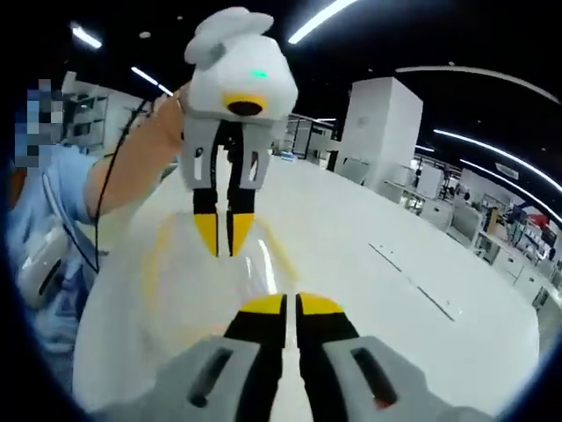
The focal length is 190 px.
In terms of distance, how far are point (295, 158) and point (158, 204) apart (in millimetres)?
1722

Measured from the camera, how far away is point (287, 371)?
0.14 metres

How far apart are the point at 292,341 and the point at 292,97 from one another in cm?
23.7

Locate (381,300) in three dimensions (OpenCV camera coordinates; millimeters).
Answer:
(150, 146, 261)

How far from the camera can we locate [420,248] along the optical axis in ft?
1.59

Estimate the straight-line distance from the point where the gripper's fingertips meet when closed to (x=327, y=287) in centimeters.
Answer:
16.9

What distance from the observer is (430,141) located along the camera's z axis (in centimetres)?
386.0

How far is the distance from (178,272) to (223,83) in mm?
251

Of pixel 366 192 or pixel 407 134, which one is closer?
pixel 366 192

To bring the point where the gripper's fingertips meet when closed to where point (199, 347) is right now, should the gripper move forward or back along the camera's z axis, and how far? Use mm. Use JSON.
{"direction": "back", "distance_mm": 81}

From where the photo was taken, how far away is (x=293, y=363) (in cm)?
14.9

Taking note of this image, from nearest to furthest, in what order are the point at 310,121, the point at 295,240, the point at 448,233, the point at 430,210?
1. the point at 295,240
2. the point at 448,233
3. the point at 430,210
4. the point at 310,121

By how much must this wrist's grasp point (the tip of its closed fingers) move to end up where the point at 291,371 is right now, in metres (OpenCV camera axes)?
(-0.012, 0.107, 0.011)

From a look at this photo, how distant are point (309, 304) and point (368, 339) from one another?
46mm

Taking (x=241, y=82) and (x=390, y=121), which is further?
(x=390, y=121)

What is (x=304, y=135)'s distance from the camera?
539.3cm

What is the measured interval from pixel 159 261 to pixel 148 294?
2.77 inches

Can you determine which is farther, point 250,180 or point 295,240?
point 295,240

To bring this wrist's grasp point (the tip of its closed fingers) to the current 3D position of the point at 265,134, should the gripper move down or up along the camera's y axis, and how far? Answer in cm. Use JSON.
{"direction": "up", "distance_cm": 12.6}

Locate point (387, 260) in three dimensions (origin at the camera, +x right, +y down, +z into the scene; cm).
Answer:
(22.4, 11.0, 38.5)

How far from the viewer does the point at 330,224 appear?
512 mm

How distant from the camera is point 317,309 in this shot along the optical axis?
0.09 metres

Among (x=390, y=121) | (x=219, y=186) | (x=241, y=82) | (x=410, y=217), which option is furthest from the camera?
(x=390, y=121)

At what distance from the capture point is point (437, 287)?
301 mm

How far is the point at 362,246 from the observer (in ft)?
1.40

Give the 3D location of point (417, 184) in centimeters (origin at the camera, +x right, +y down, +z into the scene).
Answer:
(184.5, -43.5, 225.6)

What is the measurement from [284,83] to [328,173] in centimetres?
145.0
